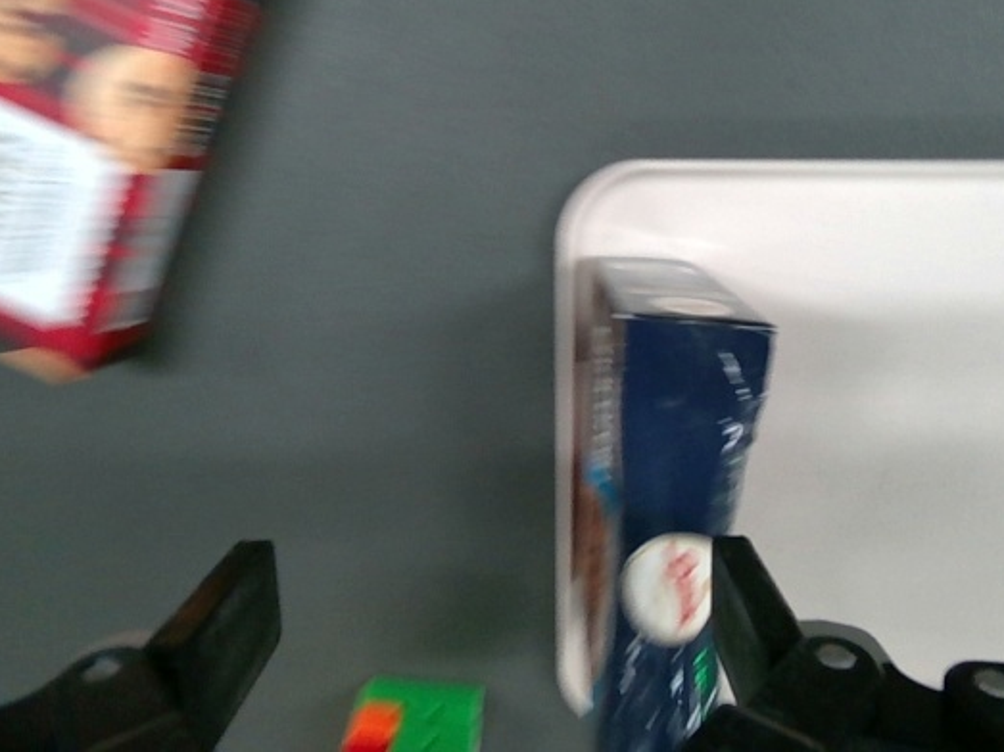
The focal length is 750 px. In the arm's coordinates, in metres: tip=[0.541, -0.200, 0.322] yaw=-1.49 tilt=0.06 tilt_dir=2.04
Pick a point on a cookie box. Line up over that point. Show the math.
Cookie box: at (684, 446)
Where the gripper would land: (528, 366)
Gap right in the image ≈ 0.044 m
Gap up in the image ≈ 0.016 m (measured parallel to the ground, though from here the point appears below the landing spot)
Image right, in the arm's axes = (cos(yaw), sin(yaw)) = (cos(-1.49), sin(-1.49)) = (0.081, -0.997)
Image up, in the arm's axes = (-sin(yaw), cos(yaw)) = (0.997, 0.081)
Move = gap right × image right + gap up × image up = 0.044 × (0.081, -0.997) + 0.016 × (0.997, 0.081) = (0.020, -0.043) m
New position = tip + move = (0.541, -0.200) + (0.020, -0.043) = (0.561, -0.243) m
Distance to move = √(0.020² + (-0.043)²) = 0.047 m
Lined up already (within 0.02 m)? 0.047 ≥ 0.02, so no
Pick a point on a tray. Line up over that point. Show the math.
Tray: at (960, 407)
Where the gripper would land: (528, 366)
Gap right in the image ≈ 0.176 m
Gap up in the image ≈ -0.018 m
Image right, in the arm's axes = (cos(yaw), sin(yaw)) = (cos(-1.49), sin(-1.49)) = (0.081, -0.997)
Image up, in the arm's axes = (-sin(yaw), cos(yaw)) = (0.997, 0.081)
Move = gap right × image right + gap up × image up = 0.176 × (0.081, -0.997) + (-0.018) × (0.997, 0.081) = (-0.004, -0.177) m
New position = tip + move = (0.541, -0.200) + (-0.004, -0.177) = (0.537, -0.377) m
Distance to move = √((-0.004)² + (-0.177)²) = 0.177 m
Lined up already (within 0.02 m)? 0.177 ≥ 0.02, so no
